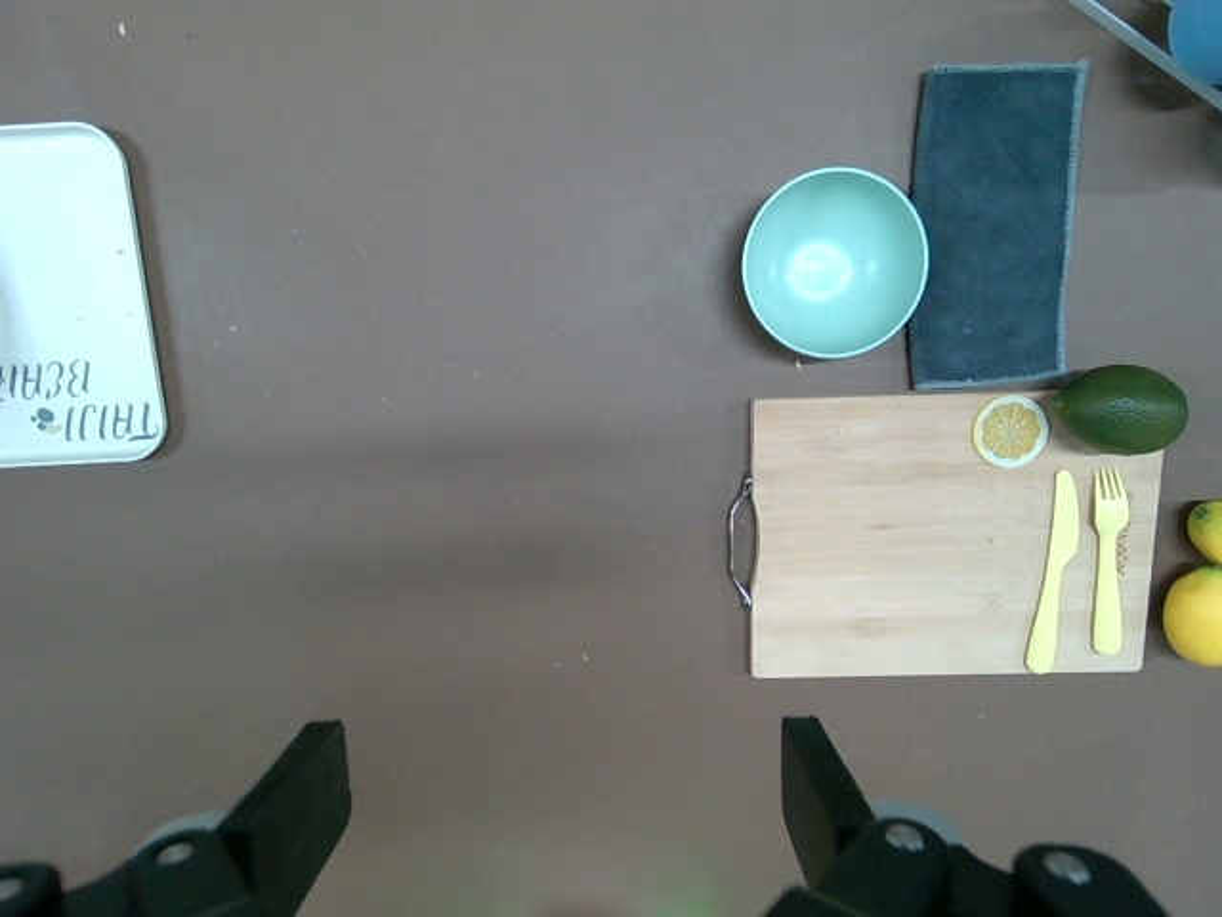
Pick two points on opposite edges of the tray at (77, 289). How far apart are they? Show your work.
True size ~ 27.1 cm
Opposite edges: (84, 125), (84, 463)
Size in pixels = 463 - 125 = 338 px
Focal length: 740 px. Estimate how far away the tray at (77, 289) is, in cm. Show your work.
Distance = focal length * true size / size in pixels = 740 * 27.1 / 338 = 59.3 cm
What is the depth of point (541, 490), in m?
0.616
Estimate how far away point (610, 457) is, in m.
0.610
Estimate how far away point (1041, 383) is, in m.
0.590
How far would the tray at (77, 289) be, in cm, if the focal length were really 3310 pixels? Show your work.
Distance = focal length * true size / size in pixels = 3310 * 27.1 / 338 = 265.4 cm
